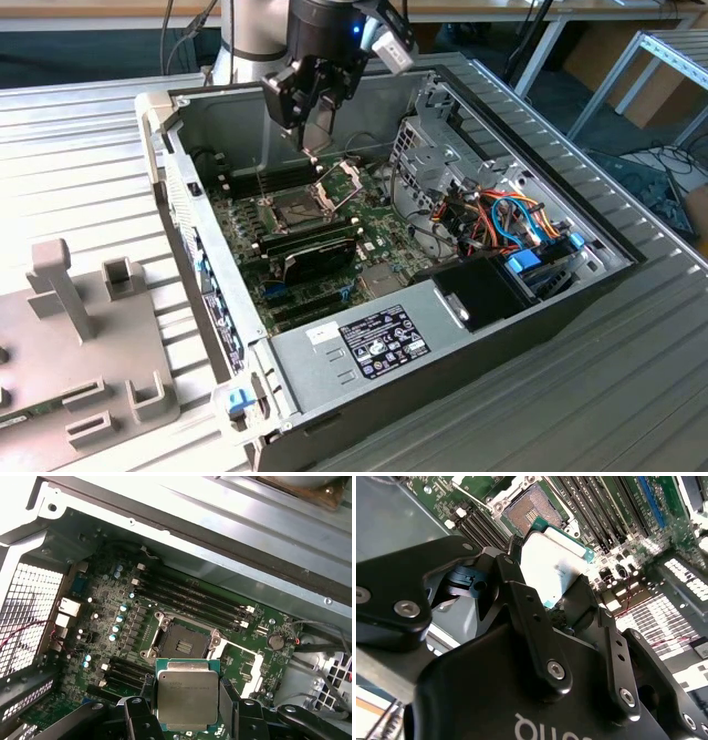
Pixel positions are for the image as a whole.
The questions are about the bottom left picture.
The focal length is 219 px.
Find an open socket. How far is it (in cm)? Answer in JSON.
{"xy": [184, 641], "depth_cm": 29.1}
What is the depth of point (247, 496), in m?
0.309
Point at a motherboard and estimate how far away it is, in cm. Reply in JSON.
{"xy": [105, 614], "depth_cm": 29.0}
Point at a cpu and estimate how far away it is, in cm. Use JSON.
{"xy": [187, 693], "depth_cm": 14.9}
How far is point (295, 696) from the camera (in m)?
0.314
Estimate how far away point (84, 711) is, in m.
0.095
